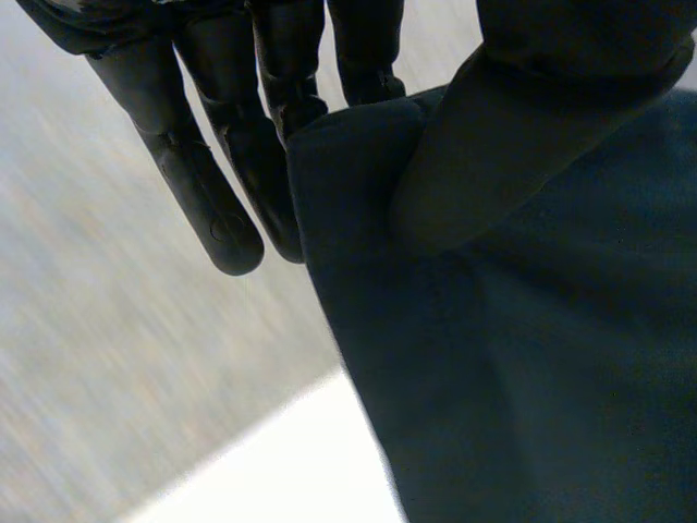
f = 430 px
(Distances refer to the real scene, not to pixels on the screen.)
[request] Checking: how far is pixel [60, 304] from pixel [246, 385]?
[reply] 283 mm
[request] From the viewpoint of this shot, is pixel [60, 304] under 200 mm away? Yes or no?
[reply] no
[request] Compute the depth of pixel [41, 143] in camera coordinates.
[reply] 562 mm
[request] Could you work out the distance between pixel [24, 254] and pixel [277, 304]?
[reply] 346 mm
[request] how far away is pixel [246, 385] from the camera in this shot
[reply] 669 mm
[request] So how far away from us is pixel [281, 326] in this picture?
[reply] 685 mm
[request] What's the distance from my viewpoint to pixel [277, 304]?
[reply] 681 mm
